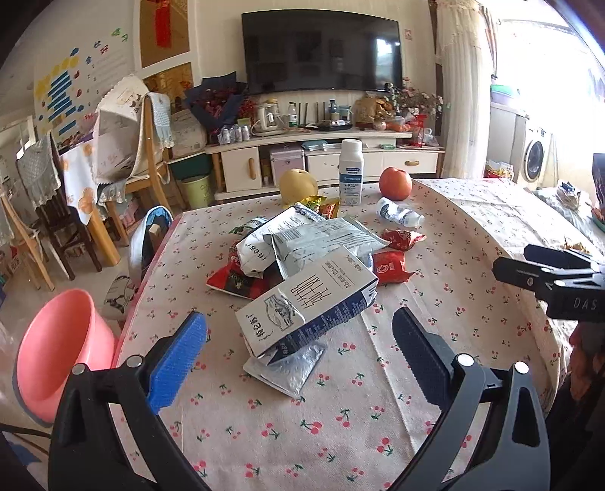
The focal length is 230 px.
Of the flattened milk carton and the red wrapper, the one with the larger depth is the red wrapper.
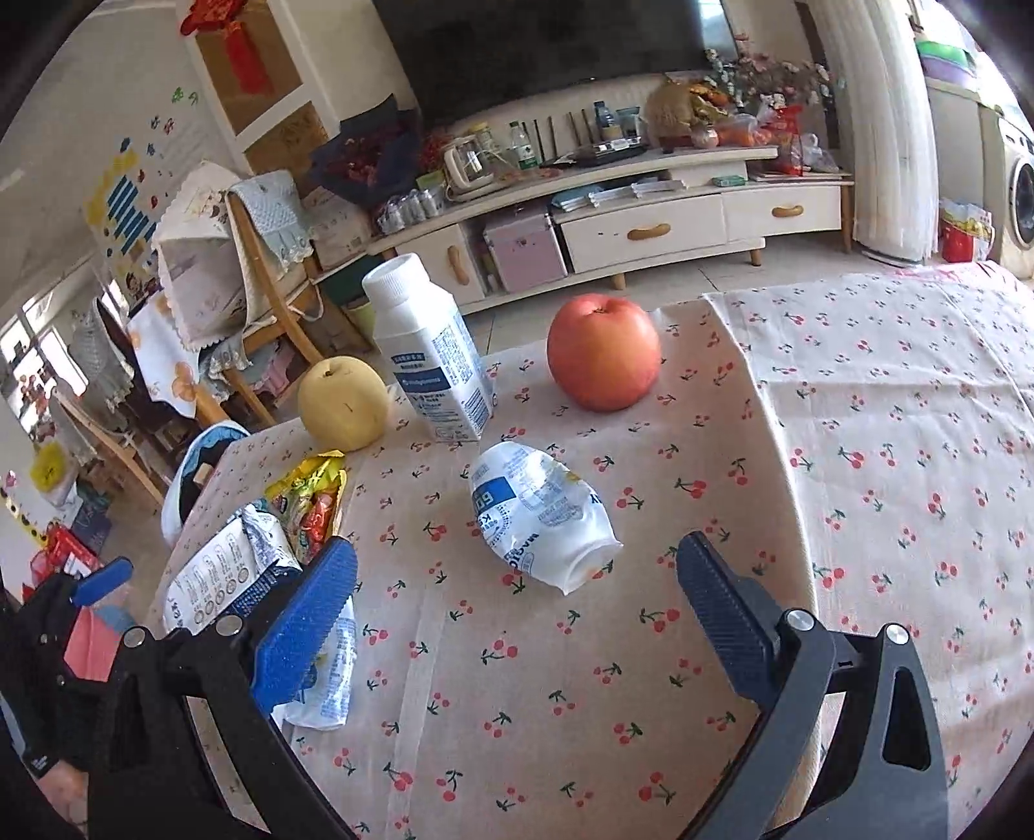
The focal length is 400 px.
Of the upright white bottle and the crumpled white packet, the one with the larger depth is the upright white bottle.
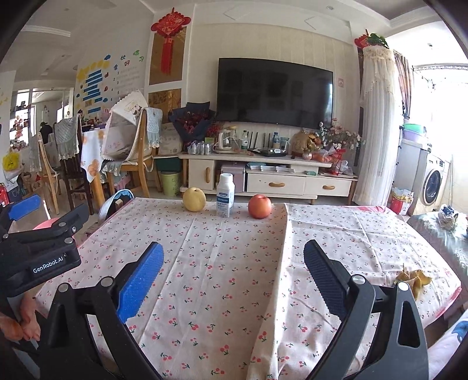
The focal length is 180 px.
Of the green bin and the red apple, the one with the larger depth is the green bin.
